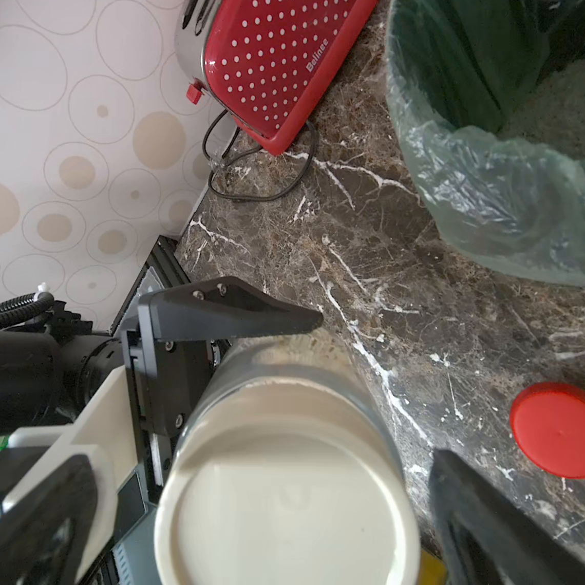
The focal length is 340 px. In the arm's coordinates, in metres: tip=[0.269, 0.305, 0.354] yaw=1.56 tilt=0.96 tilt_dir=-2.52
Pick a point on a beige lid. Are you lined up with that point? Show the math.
Beige lid: at (284, 502)
Spot straight below the gripper: (276, 467)
Error right in the picture ≈ -0.001 m
Error up in the picture ≈ -0.010 m
Picture right, in the arm's axes = (cos(yaw), sin(yaw)) = (cos(1.56), sin(1.56)) = (0.011, 1.000)
Picture up, in the arm's axes = (-sin(yaw), cos(yaw)) = (-1.000, 0.011)
Move = error right × picture right + error up × picture up = -0.001 × (0.011, 1.000) + (-0.010) × (-1.000, 0.011) = (0.010, -0.001) m
Goal = tip + move = (0.269, 0.305) + (0.010, -0.001) = (0.279, 0.304) m
Length of the move = √(0.010² + (-0.001)²) = 0.010 m
Lined up (within 0.02 m)? 0.010 < 0.02, so yes
